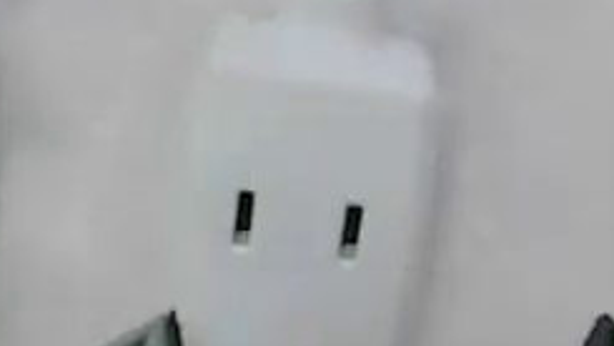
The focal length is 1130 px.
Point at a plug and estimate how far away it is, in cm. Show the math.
Location: (307, 176)
Edge pixels: (181, 202), (426, 221)
Size in the image = sqrt((426 - 181)^2 + (221 - 202)^2) = 246 px
Physical size: about 2.9 cm
Distance = focal length * physical size / size in the image = 1130 * 2.9 / 246 = 13.3 cm
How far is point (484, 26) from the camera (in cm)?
14.0
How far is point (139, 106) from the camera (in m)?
0.15
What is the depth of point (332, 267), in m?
0.14
